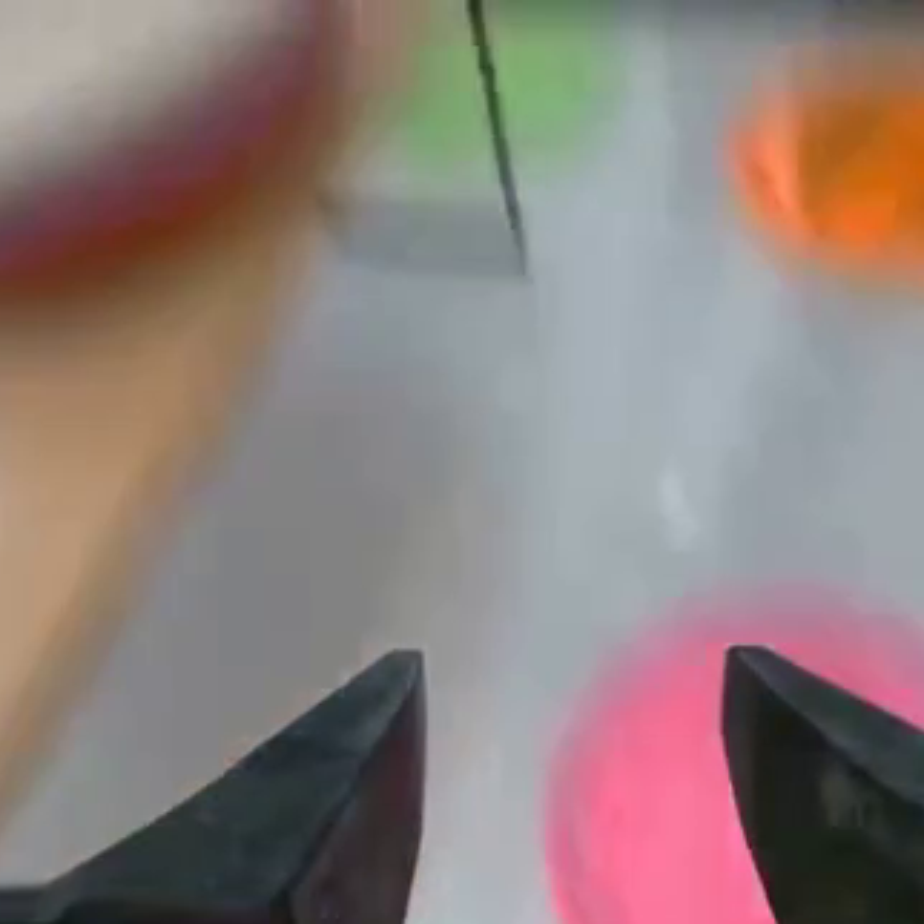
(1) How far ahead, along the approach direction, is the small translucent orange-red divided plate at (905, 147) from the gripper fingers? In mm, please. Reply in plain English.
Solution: The gripper's remaining advance to be level with the small translucent orange-red divided plate at (905, 147) is 383 mm.
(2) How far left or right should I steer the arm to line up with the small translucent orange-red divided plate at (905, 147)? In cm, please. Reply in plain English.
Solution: Centering the tool tip on the small translucent orange-red divided plate at (905, 147) calls for a sideways translation of 18.0 cm right.
